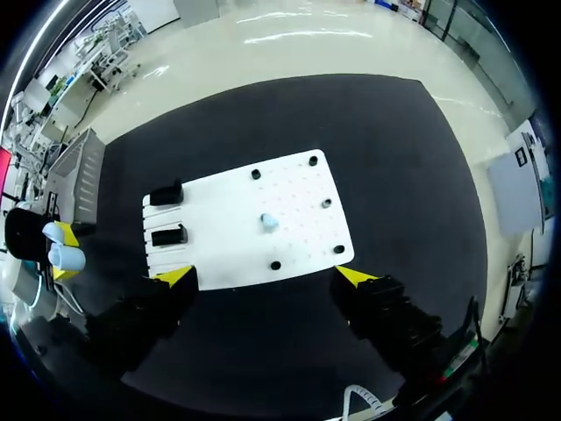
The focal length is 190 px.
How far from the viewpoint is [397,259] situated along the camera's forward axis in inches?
8.31

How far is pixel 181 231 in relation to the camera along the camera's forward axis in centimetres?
21.4

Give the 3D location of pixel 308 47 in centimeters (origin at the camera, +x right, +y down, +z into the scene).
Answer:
(38.2, -157.5, 133.5)

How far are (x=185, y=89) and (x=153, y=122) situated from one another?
5.018ft

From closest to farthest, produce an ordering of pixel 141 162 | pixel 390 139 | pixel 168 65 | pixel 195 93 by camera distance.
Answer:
1. pixel 390 139
2. pixel 141 162
3. pixel 195 93
4. pixel 168 65

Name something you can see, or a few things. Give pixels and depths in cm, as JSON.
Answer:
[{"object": "earbud", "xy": [269, 222], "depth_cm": 21.8}]

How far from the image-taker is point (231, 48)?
1516 mm

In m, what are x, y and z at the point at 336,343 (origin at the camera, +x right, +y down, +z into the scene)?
(0.092, 0.192, 0.192)

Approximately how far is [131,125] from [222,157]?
1.90m

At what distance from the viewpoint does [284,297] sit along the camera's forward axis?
215 millimetres

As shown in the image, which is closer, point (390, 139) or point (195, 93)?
point (390, 139)

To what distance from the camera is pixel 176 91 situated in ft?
4.63

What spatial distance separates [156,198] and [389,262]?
0.34 m

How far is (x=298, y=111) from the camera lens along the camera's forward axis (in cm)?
28.1

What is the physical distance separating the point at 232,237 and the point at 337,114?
0.842 ft

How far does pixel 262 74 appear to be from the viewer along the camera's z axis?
1.32 meters

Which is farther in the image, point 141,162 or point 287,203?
point 141,162

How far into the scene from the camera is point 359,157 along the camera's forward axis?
0.25m
